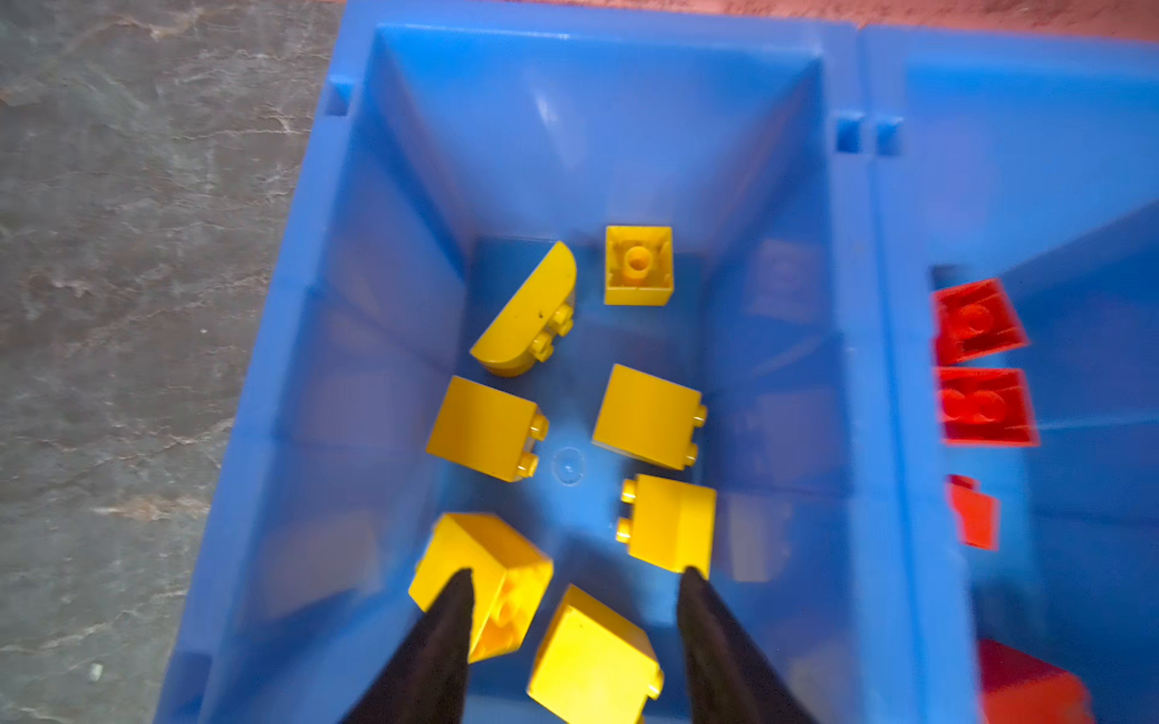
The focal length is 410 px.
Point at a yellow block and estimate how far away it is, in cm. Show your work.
Pixel: (477, 541)
Edges: (421, 561), (535, 612)
Apparent size = √((535 − 421)² + (612 − 561)²) = 125 px
True size ≈ 4.8 cm
Distance = focal length × true size / apparent size = 410 × 4.8 / 125 = 15.7 cm
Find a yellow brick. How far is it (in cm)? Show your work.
Pixel: (654, 413)
Edges: (602, 403), (692, 432)
Apparent size = √((692 − 602)² + (432 − 403)²) = 95 px
True size ≈ 3.9 cm
Distance = focal length × true size / apparent size = 410 × 3.9 / 95 = 16.8 cm
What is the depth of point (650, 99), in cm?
13.5
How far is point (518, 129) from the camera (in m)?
0.153
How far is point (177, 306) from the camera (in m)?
0.222
